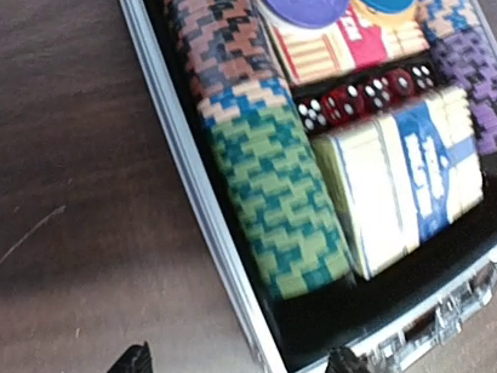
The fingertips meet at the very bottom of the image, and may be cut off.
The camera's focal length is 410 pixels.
From the hand's current position, the case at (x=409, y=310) is to the right.
The case lies at roughly 163 mm from the camera.
